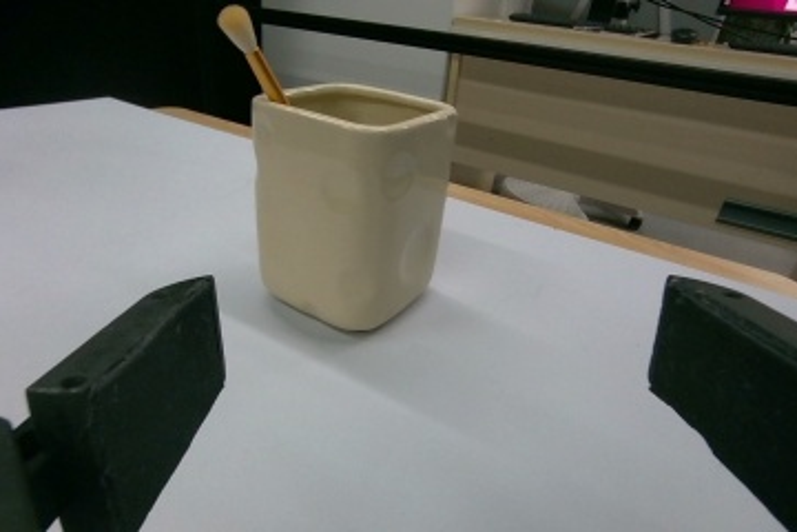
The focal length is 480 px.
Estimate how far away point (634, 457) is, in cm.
19.2
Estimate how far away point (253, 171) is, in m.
0.444
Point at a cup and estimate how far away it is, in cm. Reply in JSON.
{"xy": [350, 205], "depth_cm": 20.5}
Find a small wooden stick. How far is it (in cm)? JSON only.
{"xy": [251, 49], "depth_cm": 19.9}
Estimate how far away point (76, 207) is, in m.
0.344
